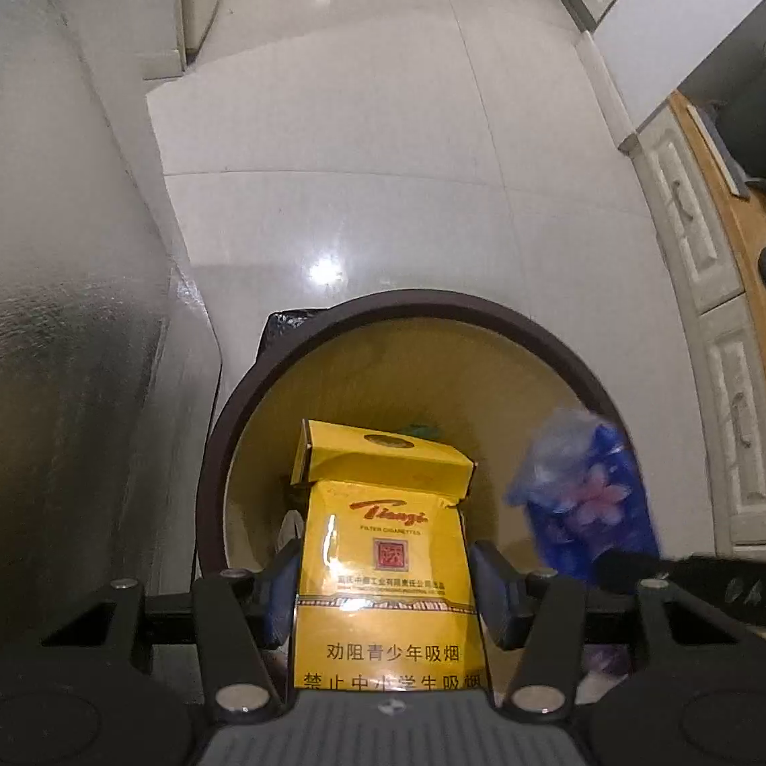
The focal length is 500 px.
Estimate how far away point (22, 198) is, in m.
0.159
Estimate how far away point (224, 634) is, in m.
0.077
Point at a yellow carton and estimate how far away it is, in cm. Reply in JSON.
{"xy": [385, 616], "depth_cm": 11.8}
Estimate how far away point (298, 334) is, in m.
0.248
